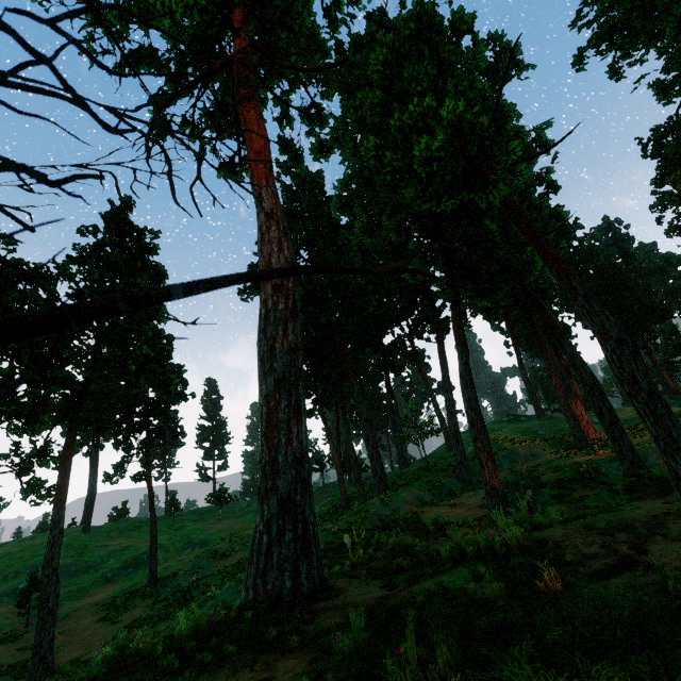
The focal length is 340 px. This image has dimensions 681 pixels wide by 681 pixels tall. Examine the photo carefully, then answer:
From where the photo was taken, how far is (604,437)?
92.3ft

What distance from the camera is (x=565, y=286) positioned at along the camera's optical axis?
9.78 m

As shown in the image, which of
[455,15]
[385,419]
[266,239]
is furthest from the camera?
[385,419]

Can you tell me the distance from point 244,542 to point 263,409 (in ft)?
89.0

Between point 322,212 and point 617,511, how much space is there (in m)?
40.4

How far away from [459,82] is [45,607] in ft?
97.6

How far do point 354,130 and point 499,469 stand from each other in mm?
26020

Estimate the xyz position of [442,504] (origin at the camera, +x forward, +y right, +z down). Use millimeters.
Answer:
(15617, 4661, 7540)

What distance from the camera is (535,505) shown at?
12719 millimetres

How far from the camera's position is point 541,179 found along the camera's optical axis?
37938 millimetres

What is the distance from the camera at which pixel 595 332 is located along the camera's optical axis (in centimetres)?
916

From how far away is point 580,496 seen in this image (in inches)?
512

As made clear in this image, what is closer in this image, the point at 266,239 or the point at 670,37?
the point at 266,239

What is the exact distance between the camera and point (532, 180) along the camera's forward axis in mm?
37500

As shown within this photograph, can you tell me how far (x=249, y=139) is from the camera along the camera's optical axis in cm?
1097

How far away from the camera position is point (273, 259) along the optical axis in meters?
8.98

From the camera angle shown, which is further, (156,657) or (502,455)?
(502,455)

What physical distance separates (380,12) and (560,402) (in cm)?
2920

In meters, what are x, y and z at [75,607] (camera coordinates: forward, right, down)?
(27.86, -21.72, 21.81)

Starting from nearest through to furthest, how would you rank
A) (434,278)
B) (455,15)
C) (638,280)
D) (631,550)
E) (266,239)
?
1. (434,278)
2. (631,550)
3. (266,239)
4. (455,15)
5. (638,280)

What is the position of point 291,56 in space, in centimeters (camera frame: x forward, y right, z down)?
(1775, -258, -1478)

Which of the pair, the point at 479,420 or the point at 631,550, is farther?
the point at 479,420

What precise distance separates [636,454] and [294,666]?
1357 cm
